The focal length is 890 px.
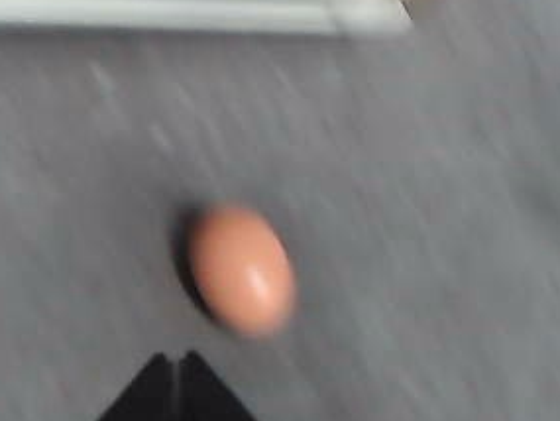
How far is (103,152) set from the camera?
0.422m

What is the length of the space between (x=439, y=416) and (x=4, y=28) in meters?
0.292

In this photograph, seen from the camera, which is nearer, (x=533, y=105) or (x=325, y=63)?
(x=325, y=63)

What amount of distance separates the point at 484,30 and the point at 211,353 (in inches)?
16.05

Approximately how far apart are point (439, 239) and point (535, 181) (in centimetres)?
12.8

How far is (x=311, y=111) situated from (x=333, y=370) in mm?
164

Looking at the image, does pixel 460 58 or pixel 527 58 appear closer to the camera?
pixel 460 58

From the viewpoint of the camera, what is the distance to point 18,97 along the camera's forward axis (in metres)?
0.407

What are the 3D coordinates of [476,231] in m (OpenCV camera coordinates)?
(0.120, 0.012, 0.571)

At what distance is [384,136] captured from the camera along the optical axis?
22.17 inches

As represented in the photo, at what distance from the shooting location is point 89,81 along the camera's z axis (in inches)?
17.28

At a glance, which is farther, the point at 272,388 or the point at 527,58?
the point at 527,58

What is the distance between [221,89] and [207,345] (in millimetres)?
156

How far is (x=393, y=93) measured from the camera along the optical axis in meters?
0.593

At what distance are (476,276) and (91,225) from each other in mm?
253

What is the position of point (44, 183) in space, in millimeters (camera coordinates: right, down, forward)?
(-106, -12, 392)

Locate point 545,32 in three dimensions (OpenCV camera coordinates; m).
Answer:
(0.217, -0.147, 0.761)

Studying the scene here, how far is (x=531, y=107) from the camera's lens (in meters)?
0.689

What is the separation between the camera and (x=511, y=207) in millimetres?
606

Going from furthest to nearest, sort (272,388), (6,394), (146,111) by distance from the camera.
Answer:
(146,111) → (272,388) → (6,394)

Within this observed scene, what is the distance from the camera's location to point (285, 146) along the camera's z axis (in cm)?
50.3

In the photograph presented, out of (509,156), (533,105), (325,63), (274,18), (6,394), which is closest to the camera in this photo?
(6,394)

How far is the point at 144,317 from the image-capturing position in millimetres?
391
